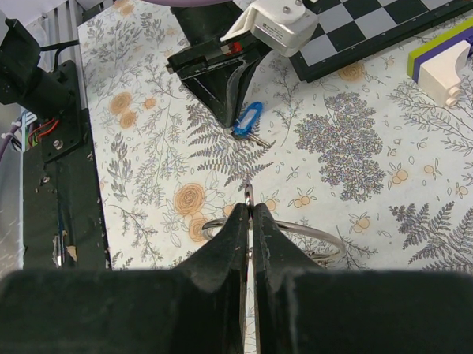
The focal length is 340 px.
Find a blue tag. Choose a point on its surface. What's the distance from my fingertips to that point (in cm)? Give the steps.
Where the fingertips would meet: pixel (250, 210), depth ≈ 14.9 cm
Blue tag: pixel (247, 119), depth ≈ 41.1 cm
Ahead = object depth - fingertip depth = 41.1 - 14.9 = 26.2 cm
Right of the fingertips ≈ -0.5 cm
Down from the fingertips ≈ -7.7 cm
Distance = √(ahead² + right² + down²) = √(26.2² + (-0.5)² + (-7.7)²) = 27.3 cm
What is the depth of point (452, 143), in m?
0.323
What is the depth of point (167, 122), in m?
0.458
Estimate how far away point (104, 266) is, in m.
0.392
